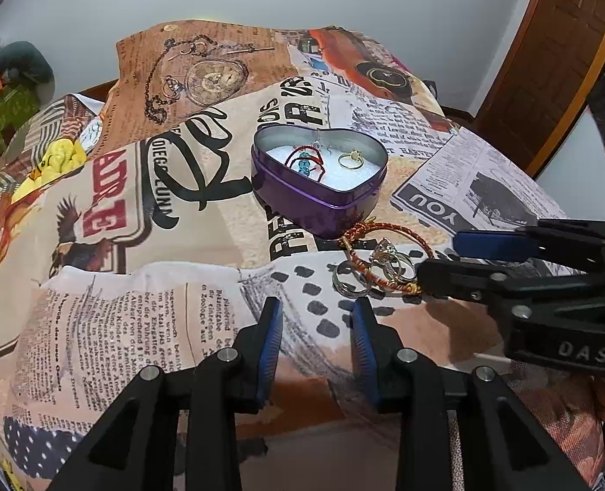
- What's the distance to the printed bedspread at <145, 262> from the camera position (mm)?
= 151
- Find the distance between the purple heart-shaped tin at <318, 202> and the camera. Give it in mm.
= 147
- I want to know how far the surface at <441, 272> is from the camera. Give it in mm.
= 118
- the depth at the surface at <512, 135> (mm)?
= 1359
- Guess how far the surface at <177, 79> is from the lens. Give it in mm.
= 391
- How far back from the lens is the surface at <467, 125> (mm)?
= 1691
